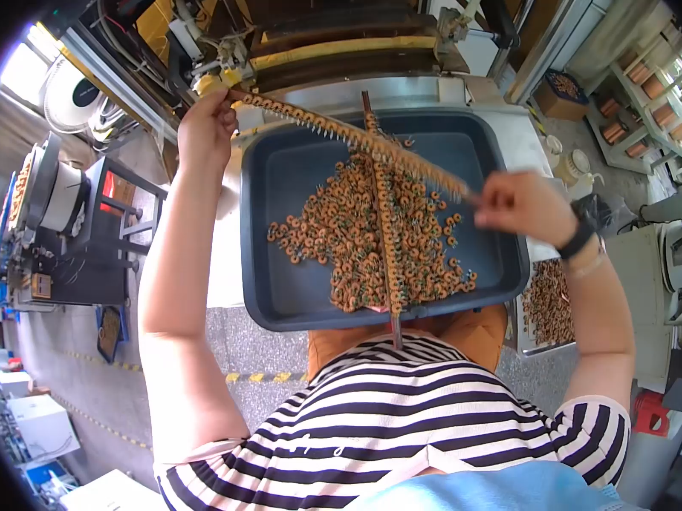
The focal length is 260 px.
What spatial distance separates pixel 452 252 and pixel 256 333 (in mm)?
1103

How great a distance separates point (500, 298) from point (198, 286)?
0.372m

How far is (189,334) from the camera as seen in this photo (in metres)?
0.232

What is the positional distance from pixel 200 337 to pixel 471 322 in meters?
0.590

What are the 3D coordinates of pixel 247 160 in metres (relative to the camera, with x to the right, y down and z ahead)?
(-0.141, -0.142, 0.354)

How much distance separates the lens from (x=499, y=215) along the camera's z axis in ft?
0.770

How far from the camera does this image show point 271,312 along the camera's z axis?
0.335 meters

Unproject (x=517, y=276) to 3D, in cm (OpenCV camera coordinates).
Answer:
(24.0, 2.8, 29.6)

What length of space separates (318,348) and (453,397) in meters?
0.378

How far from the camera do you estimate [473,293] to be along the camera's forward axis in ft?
1.051

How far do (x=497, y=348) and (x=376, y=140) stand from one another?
555mm

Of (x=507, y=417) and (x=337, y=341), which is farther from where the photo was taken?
(x=337, y=341)

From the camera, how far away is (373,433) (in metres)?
0.175

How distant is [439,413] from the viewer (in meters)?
0.182

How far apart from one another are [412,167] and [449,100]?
0.299 meters

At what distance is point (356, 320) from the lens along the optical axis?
1.031ft

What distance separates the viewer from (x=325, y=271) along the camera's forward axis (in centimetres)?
35.7

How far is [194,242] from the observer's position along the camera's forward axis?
242 millimetres

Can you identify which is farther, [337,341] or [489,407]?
[337,341]

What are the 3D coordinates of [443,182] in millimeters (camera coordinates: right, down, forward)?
(106, -77, 252)
